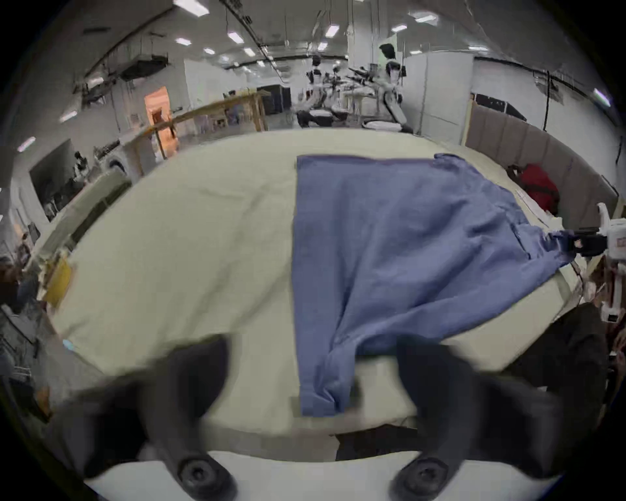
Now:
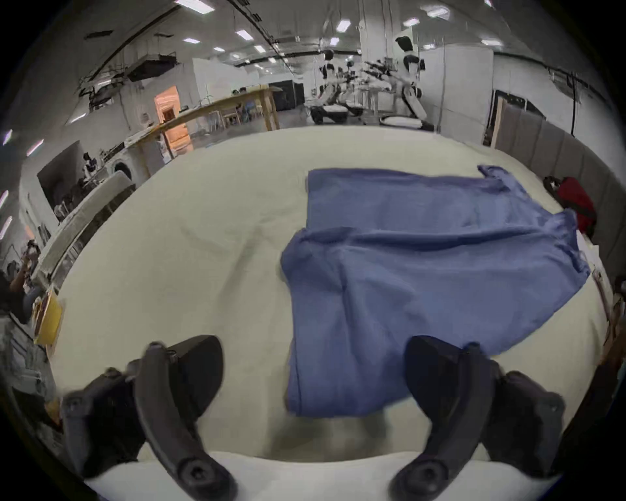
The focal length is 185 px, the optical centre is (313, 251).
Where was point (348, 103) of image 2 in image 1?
[333, 108]
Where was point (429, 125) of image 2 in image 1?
[408, 129]
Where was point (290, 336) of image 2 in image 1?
[288, 224]
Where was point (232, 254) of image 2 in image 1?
[249, 198]
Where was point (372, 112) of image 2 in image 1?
[356, 117]
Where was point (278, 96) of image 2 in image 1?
[266, 100]
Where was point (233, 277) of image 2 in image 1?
[251, 206]
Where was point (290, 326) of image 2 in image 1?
[288, 221]
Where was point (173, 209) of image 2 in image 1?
[192, 183]
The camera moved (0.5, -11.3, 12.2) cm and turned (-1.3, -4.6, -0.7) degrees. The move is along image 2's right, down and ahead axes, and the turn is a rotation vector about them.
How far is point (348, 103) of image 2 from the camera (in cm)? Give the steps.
Same point in image 1: (333, 108)
Lens distortion: too large to triangulate
Depth ≈ 350.9 cm
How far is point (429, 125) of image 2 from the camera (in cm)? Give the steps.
Same point in image 1: (408, 129)
Lens distortion: too large to triangulate
Depth ≈ 168.7 cm
